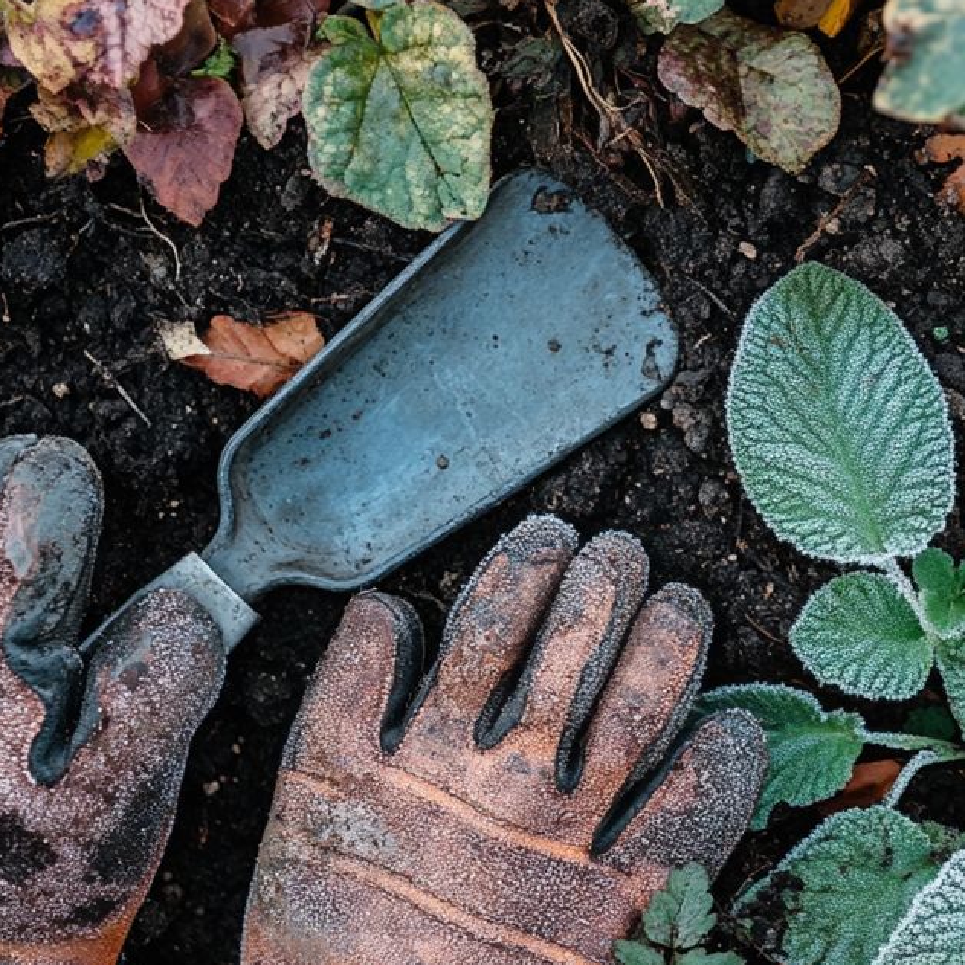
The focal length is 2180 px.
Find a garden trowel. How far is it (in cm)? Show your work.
Location: (437, 403)
Opposite edges: (93, 634), (623, 251)
Size in the image = √((623 − 93)² + (634 − 251)²) = 654 px
Physical size ≈ 20.6 cm
Distance = focal length × physical size / size in the image = 2180 × 20.6 / 654 = 68.7 cm
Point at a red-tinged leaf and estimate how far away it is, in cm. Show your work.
Location: (251, 350)
Opposite edges: (173, 358), (325, 342)
Size in the image = √((325 − 173)² + (358 − 342)²) = 153 px
Physical size ≈ 4.9 cm
Distance = focal length × physical size / size in the image = 2180 × 4.9 / 153 = 69.8 cm
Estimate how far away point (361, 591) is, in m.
0.691
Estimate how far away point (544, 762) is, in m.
0.667
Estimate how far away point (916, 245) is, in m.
0.693
